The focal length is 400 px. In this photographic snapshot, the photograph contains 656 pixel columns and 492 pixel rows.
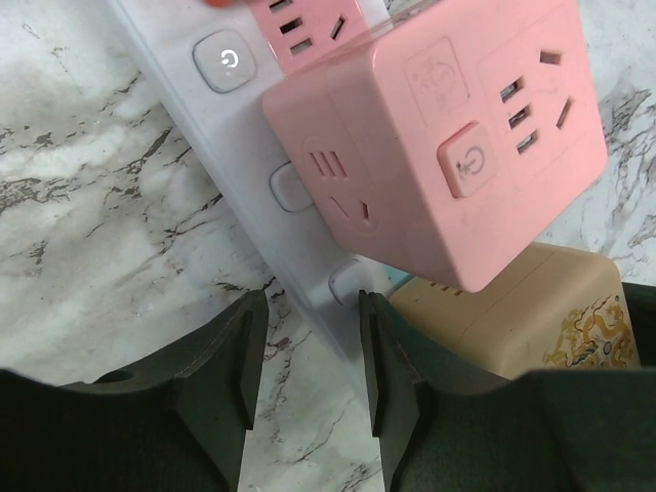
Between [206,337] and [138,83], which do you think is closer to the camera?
[206,337]

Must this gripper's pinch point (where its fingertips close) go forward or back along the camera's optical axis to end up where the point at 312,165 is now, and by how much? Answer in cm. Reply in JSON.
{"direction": "back", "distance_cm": 3.2}

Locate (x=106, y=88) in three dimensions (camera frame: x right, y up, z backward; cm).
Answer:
(-7.3, 5.3, -12.9)

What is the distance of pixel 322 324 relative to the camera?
0.15 m

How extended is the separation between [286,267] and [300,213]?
1.9cm

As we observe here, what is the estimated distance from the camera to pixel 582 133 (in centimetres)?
10.0

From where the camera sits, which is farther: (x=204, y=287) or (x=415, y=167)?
(x=204, y=287)

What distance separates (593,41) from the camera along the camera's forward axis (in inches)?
8.74

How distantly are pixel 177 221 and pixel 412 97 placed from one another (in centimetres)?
10.2

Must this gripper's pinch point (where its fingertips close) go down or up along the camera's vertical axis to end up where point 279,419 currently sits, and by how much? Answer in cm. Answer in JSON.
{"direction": "down", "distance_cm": 5.8}

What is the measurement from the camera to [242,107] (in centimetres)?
12.1

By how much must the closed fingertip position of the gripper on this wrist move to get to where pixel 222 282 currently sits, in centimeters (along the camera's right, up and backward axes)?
(-3.6, 0.6, -1.0)

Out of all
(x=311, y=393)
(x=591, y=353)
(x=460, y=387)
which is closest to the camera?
(x=460, y=387)

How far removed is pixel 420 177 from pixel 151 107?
10.2 centimetres

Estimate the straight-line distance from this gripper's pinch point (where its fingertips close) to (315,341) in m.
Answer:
0.04

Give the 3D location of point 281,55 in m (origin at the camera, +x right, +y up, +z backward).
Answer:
(-0.015, 0.060, -0.123)

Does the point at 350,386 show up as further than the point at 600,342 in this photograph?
Yes

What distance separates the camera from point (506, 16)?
8.2 cm

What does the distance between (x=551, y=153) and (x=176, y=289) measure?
0.13 meters

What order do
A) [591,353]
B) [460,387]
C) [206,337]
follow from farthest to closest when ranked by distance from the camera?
[591,353] → [206,337] → [460,387]

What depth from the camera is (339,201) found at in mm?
117

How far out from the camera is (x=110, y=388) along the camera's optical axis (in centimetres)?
6.3

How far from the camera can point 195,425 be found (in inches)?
3.01

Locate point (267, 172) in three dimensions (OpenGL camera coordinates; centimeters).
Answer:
(-2.1, 2.5, -12.8)

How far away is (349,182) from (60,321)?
11.1 centimetres

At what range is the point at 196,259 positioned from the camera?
6.00 inches

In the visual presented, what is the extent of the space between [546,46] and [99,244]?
144 mm
